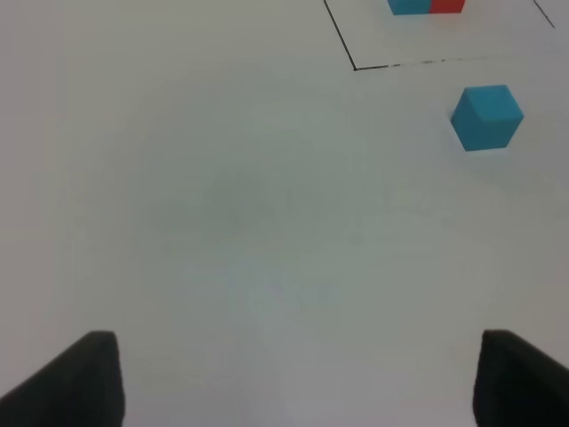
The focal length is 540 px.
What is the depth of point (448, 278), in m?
0.393
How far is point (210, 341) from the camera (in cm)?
34.6
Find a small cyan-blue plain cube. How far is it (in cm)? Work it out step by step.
Position in the image: (486, 119)
Endpoints: (451, 120), (522, 114)
Span in the image = √((522 − 451)² + (120 − 114)²) = 71 px
Actual span ≈ 5.9 cm
Depth = focal length × actual span / span in the image = 540 × 5.9 / 71 = 44.9 cm
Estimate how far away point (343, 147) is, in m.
0.455
